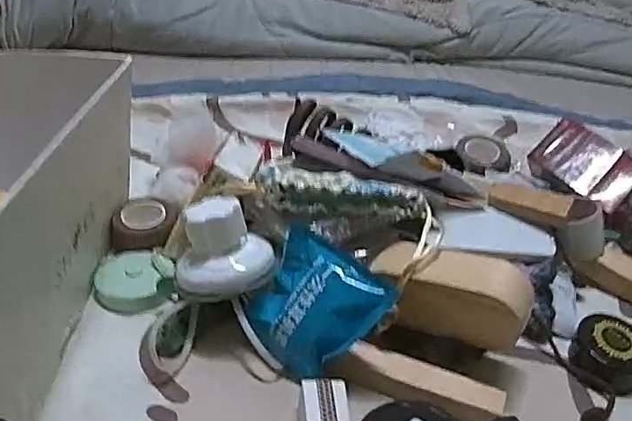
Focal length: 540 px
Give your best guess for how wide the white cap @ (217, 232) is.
29 millimetres
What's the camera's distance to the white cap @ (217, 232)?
256 millimetres
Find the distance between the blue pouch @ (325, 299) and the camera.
240 millimetres
